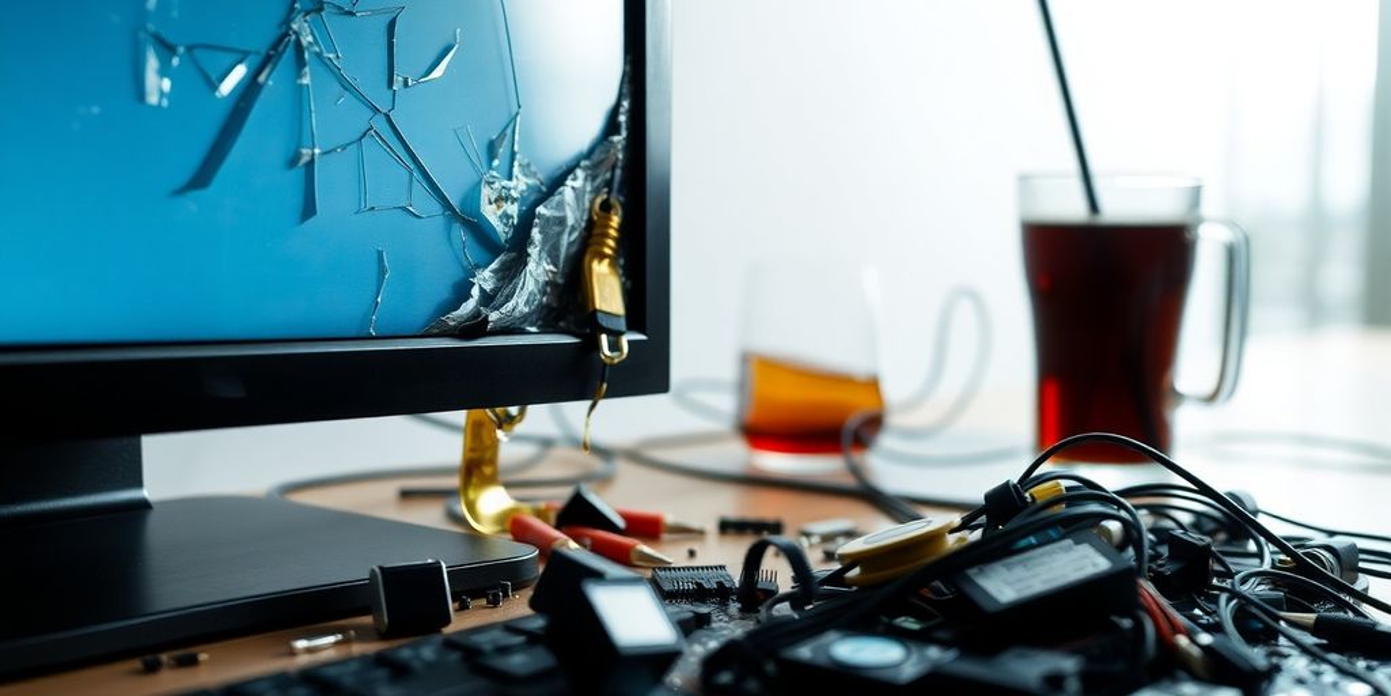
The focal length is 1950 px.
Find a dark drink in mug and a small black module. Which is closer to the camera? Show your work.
Dark drink in mug: pixel (1117, 307), depth ≈ 95.5 cm
Small black module: pixel (1052, 586), depth ≈ 62.7 cm
Depths: 62.7 < 95.5
Answer: small black module
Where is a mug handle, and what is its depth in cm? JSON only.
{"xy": [1230, 306], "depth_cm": 100.3}
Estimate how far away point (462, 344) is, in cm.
73.8
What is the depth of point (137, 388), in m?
0.66
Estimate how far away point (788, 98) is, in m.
1.26
